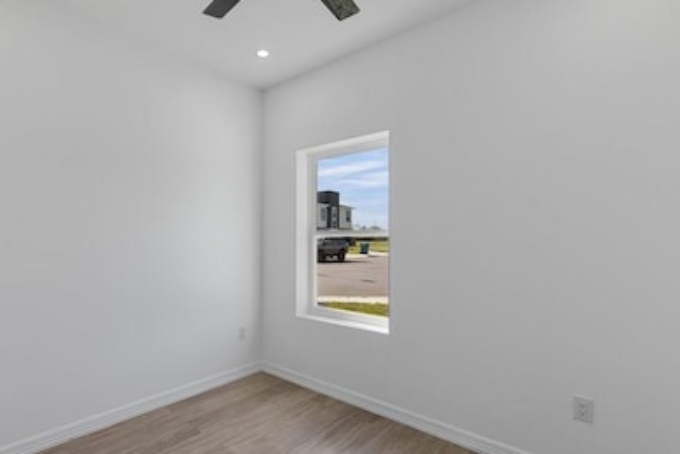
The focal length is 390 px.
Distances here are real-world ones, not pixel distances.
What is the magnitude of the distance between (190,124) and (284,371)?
2.31 meters

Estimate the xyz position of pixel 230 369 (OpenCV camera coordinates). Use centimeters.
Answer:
(-102, 128, 330)

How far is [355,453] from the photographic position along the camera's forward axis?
2.35 m

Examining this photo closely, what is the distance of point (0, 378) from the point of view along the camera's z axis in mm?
1846

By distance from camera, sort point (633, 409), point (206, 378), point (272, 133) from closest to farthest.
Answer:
point (633, 409), point (206, 378), point (272, 133)

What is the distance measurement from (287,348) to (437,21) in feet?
9.10

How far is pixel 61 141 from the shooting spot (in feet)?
7.04

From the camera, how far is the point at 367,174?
328 cm

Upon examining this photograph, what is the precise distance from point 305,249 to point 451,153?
58.9 inches

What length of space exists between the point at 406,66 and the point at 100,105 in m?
2.12

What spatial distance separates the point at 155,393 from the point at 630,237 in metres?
3.06

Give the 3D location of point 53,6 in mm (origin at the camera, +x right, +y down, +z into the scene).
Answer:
(-1810, -1379, 2151)

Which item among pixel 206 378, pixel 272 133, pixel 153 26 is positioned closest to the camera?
pixel 153 26

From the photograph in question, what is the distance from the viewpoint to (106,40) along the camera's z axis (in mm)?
2419

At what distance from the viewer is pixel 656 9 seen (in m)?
2.15

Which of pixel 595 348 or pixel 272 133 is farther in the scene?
pixel 272 133

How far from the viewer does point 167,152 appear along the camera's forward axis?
2804 millimetres

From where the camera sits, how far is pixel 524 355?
2.41 m

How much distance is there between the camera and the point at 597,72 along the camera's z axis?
89.3 inches

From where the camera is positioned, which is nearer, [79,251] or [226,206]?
[79,251]

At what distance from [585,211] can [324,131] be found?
6.07 feet

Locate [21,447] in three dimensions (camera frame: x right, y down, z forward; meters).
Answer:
(-1.87, 1.29, 1.91)

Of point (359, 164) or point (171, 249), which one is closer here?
point (171, 249)
